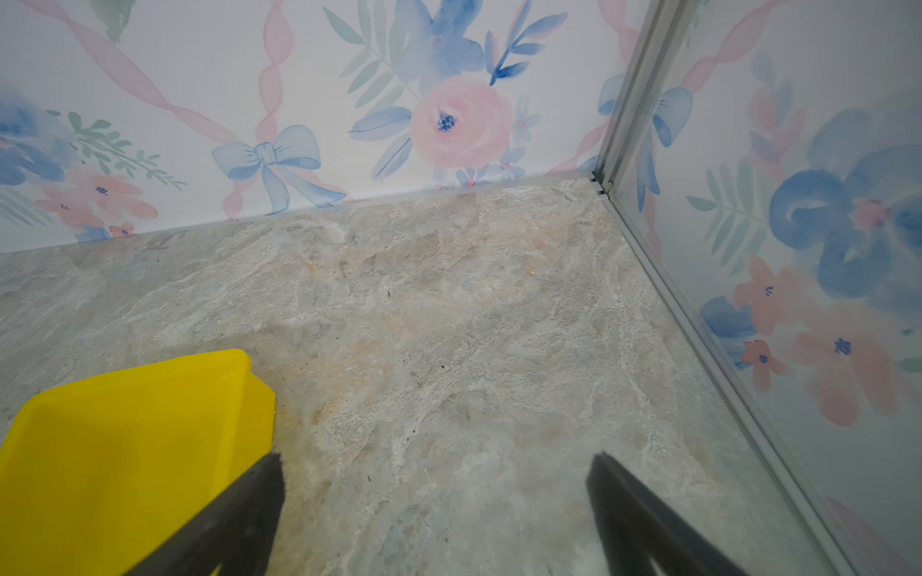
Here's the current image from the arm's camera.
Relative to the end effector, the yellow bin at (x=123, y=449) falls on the left.
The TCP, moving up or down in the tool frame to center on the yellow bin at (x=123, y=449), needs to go 18.0 cm down.
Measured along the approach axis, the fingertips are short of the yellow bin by 15.0 cm.
